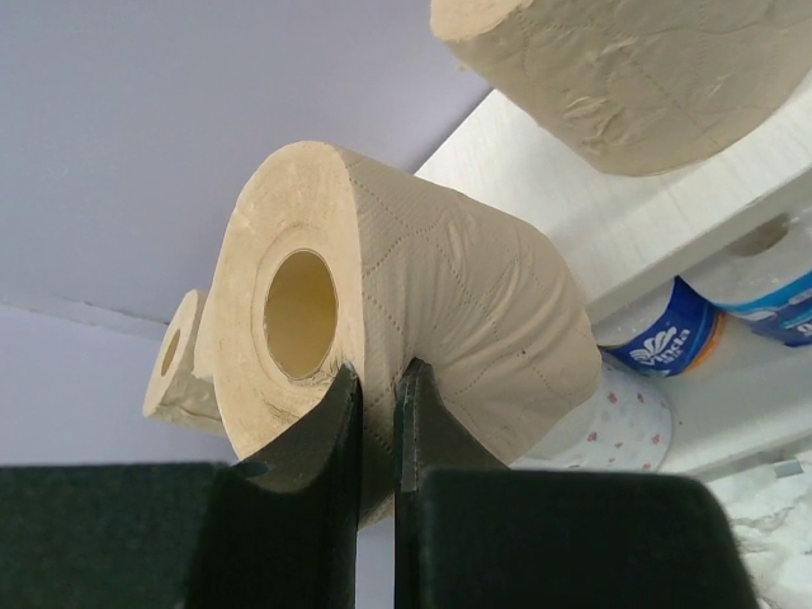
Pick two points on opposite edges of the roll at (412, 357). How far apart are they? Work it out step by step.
Actual span ≈ 13.6 cm
Edges: (216, 268), (556, 422)
Span in the image = √((556 − 216)² + (422 − 268)²) = 373 px
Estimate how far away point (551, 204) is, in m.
0.263
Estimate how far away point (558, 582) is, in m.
0.029
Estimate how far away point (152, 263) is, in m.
0.478
